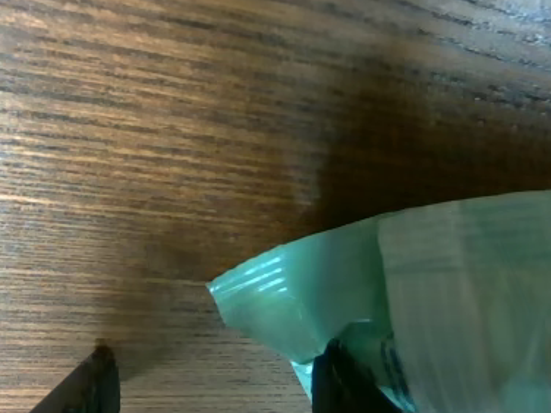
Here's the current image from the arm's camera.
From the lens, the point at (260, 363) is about 108 millimeters away.
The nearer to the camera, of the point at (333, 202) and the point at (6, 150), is the point at (6, 150).
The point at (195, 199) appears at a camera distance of 77 millimeters.
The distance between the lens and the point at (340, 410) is 76 millimeters.
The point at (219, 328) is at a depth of 98 millimeters.
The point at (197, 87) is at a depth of 66 millimeters.
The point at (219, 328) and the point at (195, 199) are 33 millimeters apart.
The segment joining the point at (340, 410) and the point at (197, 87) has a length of 54 millimeters.
